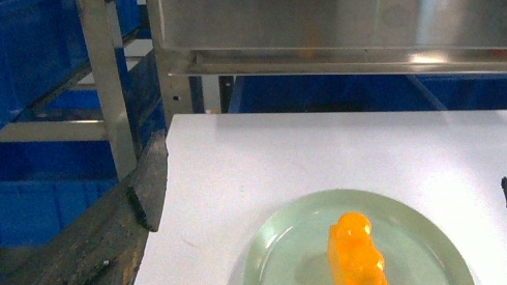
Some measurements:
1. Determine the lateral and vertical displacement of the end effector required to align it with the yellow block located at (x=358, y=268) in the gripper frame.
right: 37 millimetres / down: 194 millimetres
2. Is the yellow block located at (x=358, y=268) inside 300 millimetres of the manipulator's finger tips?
yes
